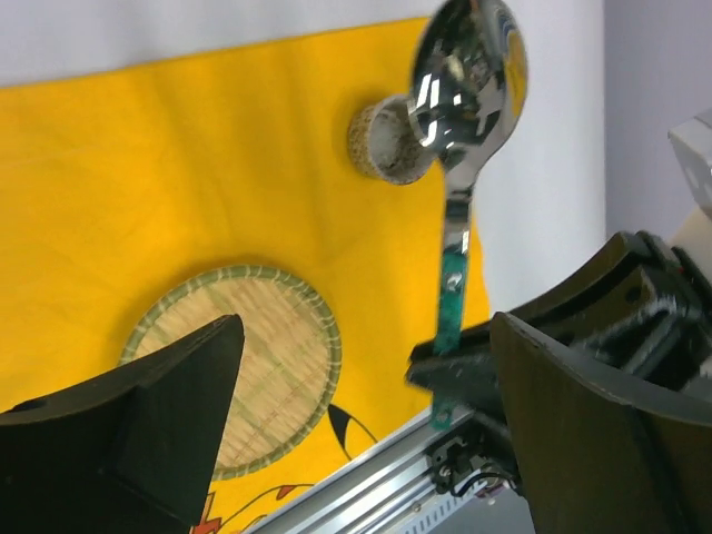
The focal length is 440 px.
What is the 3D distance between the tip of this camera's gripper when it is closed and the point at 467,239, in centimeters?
7.0

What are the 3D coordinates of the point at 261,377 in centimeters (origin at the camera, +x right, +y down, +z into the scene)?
(-8.5, 9.3, 36.9)

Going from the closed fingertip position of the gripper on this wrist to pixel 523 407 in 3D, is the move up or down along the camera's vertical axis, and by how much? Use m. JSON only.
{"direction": "down", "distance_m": 0.019}

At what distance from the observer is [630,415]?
6.9 cm

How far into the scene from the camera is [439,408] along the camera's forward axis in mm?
234

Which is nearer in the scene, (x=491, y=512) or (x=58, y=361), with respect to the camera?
(x=58, y=361)

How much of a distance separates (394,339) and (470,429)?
17.7 centimetres

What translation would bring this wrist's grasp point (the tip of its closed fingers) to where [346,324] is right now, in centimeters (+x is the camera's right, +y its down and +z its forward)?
(-1.5, 3.4, 26.0)

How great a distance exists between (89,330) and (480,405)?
0.26 m

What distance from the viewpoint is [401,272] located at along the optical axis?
0.43 m

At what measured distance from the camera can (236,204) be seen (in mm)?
334

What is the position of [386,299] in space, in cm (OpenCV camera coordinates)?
(2.4, 3.1, 42.8)

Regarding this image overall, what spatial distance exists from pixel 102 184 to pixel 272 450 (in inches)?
9.86

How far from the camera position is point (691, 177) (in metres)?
0.17

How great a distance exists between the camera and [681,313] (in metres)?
0.15

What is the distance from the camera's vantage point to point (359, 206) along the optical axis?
0.39 m

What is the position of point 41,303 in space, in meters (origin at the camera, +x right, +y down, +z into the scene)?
(-0.209, 0.023, 0.281)

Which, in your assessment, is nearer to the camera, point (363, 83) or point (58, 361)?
point (58, 361)

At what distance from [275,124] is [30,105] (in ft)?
0.51

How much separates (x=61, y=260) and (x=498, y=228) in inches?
16.30

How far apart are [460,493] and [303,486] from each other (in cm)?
22.5

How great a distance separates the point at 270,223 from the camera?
0.35m

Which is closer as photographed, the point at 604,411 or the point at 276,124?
the point at 604,411

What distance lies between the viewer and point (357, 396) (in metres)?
0.43

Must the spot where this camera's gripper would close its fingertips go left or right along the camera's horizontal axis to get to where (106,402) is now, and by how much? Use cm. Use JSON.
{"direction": "left", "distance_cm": 4.6}

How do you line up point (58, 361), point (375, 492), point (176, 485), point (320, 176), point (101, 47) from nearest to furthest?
point (176, 485)
point (101, 47)
point (58, 361)
point (320, 176)
point (375, 492)

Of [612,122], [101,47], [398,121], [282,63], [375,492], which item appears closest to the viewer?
[101,47]
